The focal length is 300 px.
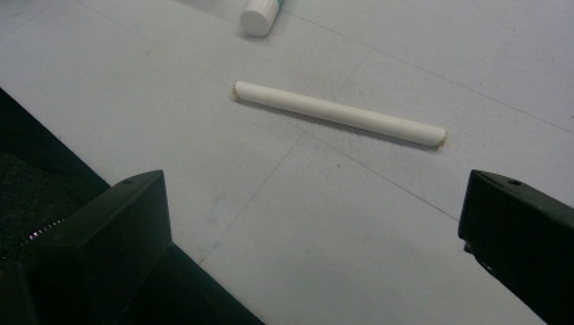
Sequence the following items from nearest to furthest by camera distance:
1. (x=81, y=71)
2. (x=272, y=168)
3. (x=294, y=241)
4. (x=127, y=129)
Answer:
(x=294, y=241) < (x=272, y=168) < (x=127, y=129) < (x=81, y=71)

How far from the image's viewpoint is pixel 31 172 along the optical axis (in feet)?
0.704

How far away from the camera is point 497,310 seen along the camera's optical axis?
0.151 meters

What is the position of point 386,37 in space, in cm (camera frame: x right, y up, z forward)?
(8.1, 10.1, 23.7)

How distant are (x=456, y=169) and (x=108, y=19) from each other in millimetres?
327

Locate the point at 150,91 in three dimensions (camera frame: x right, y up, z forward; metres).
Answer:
(-0.109, 0.057, 0.237)

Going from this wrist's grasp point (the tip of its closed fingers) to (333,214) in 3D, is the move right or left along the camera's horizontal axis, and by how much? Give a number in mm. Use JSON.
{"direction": "right", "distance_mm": 20}

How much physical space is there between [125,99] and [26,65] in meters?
0.115

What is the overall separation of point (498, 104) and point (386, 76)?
0.255 feet

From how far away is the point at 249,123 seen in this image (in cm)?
21.4

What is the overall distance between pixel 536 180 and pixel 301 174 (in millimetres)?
143

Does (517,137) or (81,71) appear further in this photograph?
(81,71)

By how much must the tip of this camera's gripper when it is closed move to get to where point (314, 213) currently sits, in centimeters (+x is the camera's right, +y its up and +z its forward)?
(0.9, -2.5, 6.9)

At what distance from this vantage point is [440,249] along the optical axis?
0.165 meters

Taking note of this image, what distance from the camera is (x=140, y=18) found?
27.7 centimetres

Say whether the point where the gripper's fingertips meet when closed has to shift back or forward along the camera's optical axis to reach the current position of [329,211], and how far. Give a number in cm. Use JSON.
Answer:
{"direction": "forward", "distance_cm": 6.8}

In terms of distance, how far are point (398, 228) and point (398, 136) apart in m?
0.060

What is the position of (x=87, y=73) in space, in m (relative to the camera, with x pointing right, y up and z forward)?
(-0.172, 0.076, 0.253)

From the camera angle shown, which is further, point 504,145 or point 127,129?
point 127,129

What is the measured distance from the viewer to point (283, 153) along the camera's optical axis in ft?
0.659

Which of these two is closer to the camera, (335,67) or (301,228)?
(301,228)

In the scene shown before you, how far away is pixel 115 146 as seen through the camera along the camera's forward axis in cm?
21.7

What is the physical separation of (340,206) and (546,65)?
185 mm

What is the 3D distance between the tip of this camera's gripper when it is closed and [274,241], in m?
0.078

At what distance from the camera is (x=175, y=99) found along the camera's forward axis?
0.756 ft

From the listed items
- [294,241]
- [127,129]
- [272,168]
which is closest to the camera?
[294,241]

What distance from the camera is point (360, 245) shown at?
0.560ft
